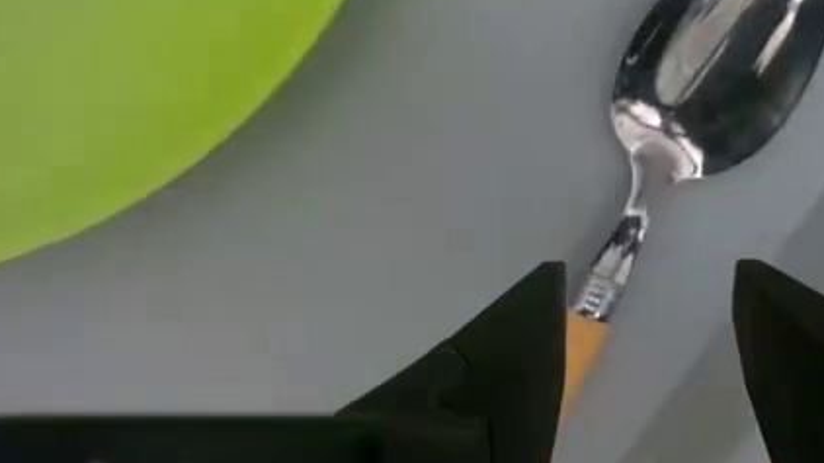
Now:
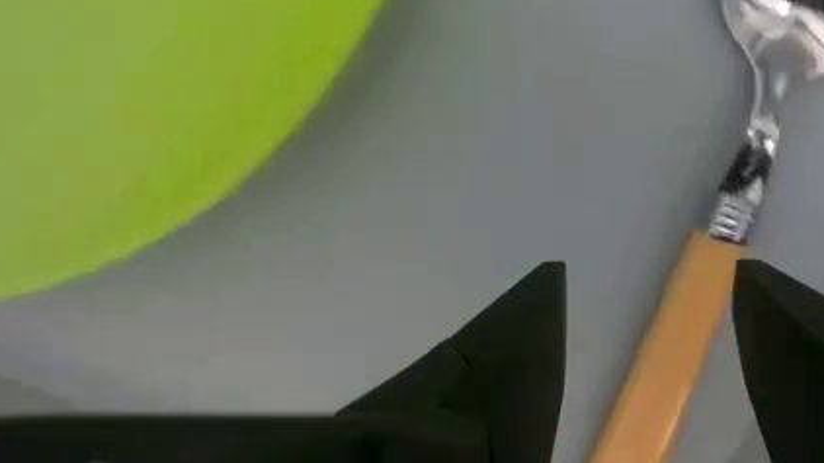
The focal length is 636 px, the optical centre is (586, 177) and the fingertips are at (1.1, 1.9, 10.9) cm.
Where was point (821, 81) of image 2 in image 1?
[686, 185]
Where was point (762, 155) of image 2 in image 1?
[633, 240]
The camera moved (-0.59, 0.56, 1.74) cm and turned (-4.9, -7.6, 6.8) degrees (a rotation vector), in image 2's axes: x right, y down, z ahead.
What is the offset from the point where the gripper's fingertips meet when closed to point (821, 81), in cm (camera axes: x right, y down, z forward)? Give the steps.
Same point in image 1: (686, 185)
Lens distortion: small
With the camera's turn undone = (686, 185) rotated by (4.9, 7.6, -6.8) degrees = (772, 113)
Disparity in x = 772 - 821 = -49 px
Pixels from centre = 772 - 586 = 186 px
Depth = (focal length × move right - pixels from centre × move ahead) / disparity = (636 × (-0.59) - 186 × 1.74) / (-49) = (-375.24 - 323.64) / (-49) = -698.88 / (-49) = 14.3 cm
Right of the camera = (x - centre x) × depth / focal length = (821 - 586) × 14.3 / 636 = 5.3 cm
Down from the camera = (y - centre y) × depth / focal length = (81 - 177) × 14.3 / 636 = -2.2 cm
Offset = (right, down, depth) - fingertips = (5.3, -2.2, 14.3) - (1.1, 1.9, 10.9) = (4.2, -4.1, 3.4) cm
Between the fingers? no
